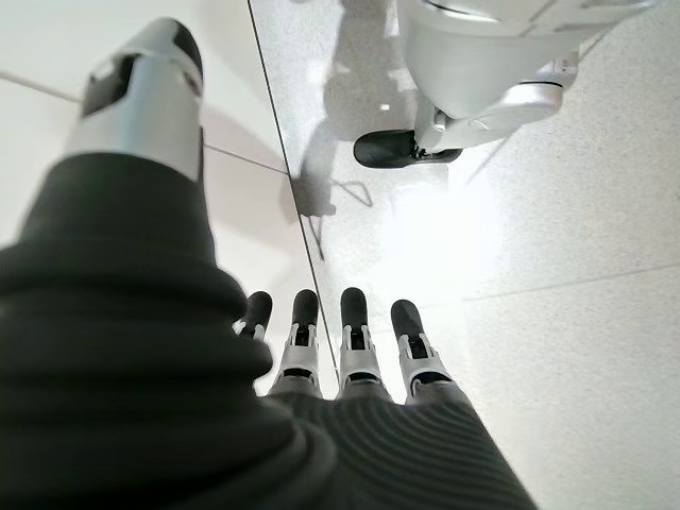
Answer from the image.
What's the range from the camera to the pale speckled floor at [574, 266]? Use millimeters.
Looks like 581 mm.
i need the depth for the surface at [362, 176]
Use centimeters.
60.3 cm from the camera.
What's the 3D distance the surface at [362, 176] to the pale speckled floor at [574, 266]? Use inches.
Just about 15.3 in.
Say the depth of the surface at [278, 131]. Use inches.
Close to 23.8 in.
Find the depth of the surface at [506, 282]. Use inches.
It's about 23.5 in away.
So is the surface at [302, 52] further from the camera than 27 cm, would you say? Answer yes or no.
yes
